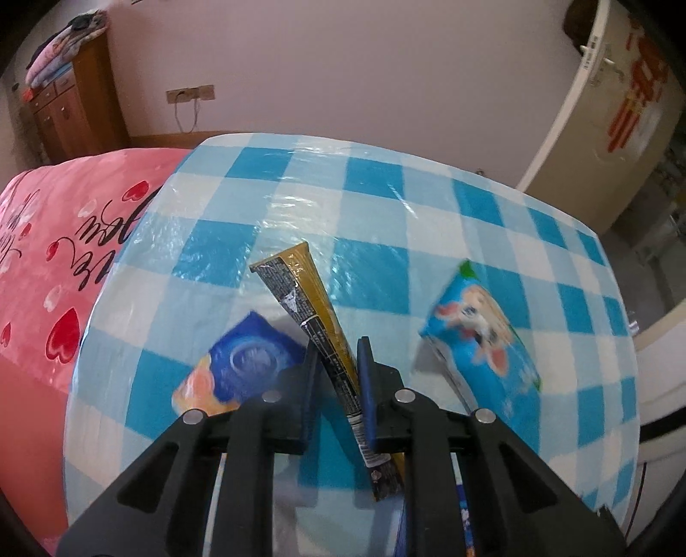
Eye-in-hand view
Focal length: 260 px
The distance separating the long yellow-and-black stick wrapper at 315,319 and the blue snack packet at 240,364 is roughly 50 millimeters.
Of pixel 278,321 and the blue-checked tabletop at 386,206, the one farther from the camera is the blue-checked tabletop at 386,206.
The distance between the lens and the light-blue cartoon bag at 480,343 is 124 millimeters.
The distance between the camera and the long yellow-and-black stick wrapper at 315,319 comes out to 114 millimeters.
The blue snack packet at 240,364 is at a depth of 125 millimeters.
